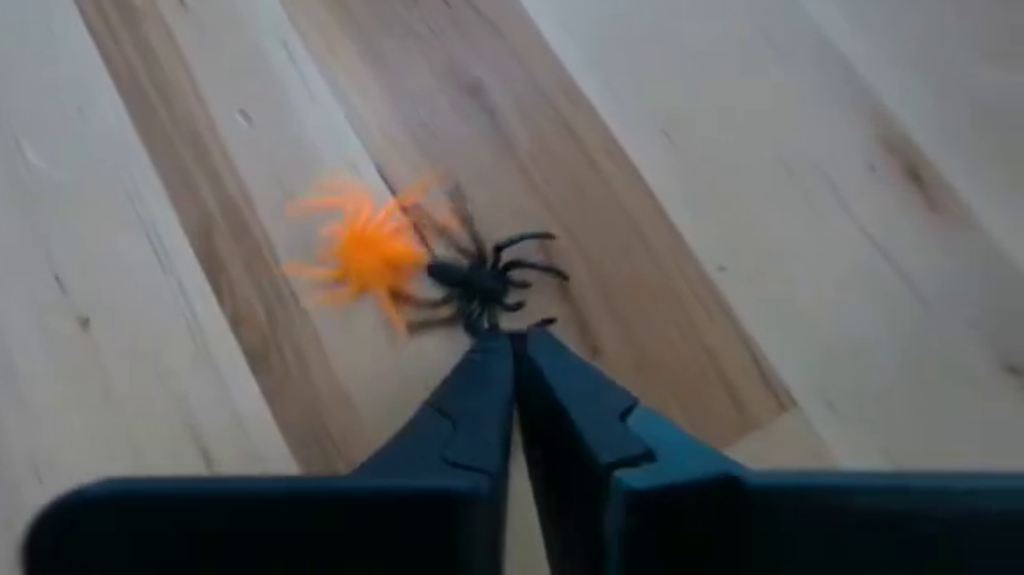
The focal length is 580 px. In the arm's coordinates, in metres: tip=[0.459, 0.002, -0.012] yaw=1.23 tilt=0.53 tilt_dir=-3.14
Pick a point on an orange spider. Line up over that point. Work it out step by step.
Orange spider: pixel (371, 256)
Going straight down, the gripper lands at: (522, 353)
Offset right in the picture ~ -0.028 m
Offset up in the picture ~ 0.018 m
Picture right, in the arm's axes = (cos(yaw), sin(yaw)) = (cos(1.23), sin(1.23)) = (0.334, 0.942)
Picture up, in the arm's axes = (-sin(yaw), cos(yaw)) = (-0.942, 0.334)
Move = offset right * picture right + offset up * picture up = -0.028 * (0.334, 0.942) + 0.018 * (-0.942, 0.334) = (-0.026, -0.020) m
Goal = tip + move = (0.459, 0.002) + (-0.026, -0.020) = (0.433, -0.018) m
Distance to move = sqrt((-0.026)**2 + (-0.020)**2) = 0.033 m
Already lined up (within 0.02 m)? 0.033 >= 0.02, so no
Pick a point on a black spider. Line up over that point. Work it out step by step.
Black spider: pixel (478, 281)
Going straight down, the gripper lands at: (522, 353)
Offset right in the picture ~ -0.008 m
Offset up in the picture ~ 0.012 m
Picture right, in the arm's axes = (cos(yaw), sin(yaw)) = (cos(1.23), sin(1.23)) = (0.334, 0.942)
Picture up, in the arm's axes = (-sin(yaw), cos(yaw)) = (-0.942, 0.334)
Move = offset right * picture right + offset up * picture up = -0.008 * (0.334, 0.942) + 0.012 * (-0.942, 0.334) = (-0.014, -0.004) m
Goal = tip + move = (0.459, 0.002) + (-0.014, -0.004) = (0.445, -0.002) m
Distance to move = sqrt((-0.014)**2 + (-0.004)**2) = 0.015 m
Already lined up (within 0.02 m)? 0.015 < 0.02, so yes
